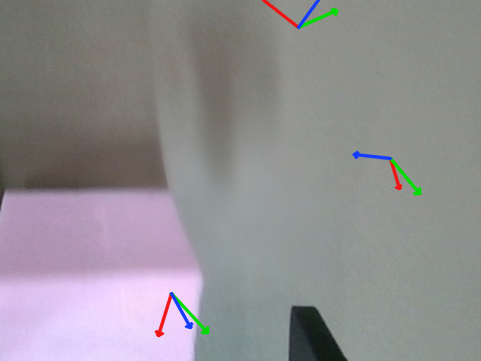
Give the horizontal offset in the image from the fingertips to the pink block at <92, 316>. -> 11 mm left.
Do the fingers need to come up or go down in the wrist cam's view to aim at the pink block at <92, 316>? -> Up.
